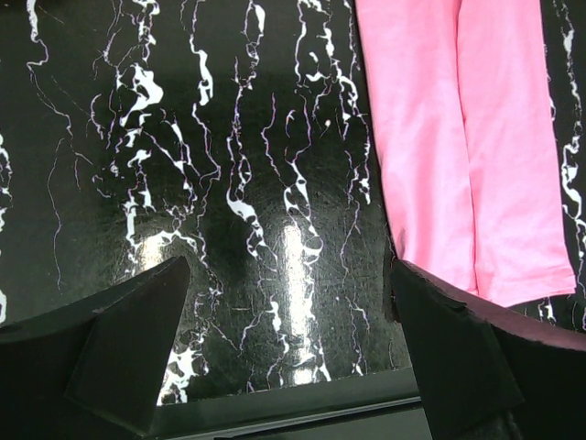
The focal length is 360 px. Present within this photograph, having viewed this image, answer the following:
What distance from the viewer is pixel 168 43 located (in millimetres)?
328

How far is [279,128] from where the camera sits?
1.143 ft

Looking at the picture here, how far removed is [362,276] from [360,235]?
42mm

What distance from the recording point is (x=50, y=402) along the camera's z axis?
0.226ft

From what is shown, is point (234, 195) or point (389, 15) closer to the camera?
point (234, 195)

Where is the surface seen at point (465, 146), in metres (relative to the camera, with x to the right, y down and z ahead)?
(0.187, -0.084, 0.388)

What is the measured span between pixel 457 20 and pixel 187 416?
0.49 m

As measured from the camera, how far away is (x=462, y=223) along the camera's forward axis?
0.38 m

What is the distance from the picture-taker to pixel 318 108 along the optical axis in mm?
357

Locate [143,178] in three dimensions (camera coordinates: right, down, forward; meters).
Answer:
(-0.137, -0.041, 0.322)

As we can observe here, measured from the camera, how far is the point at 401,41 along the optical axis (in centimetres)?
37.4

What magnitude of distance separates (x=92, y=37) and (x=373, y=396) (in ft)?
1.43

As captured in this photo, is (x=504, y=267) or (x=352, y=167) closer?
(x=352, y=167)

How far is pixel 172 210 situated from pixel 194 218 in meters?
0.02

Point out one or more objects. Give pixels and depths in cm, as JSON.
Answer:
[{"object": "black marbled table", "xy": [229, 137], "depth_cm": 33.8}, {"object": "light pink t-shirt", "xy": [467, 147], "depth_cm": 38.9}]

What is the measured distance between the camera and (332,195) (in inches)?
14.10

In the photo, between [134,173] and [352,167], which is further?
[352,167]

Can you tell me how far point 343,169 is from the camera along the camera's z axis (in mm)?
361
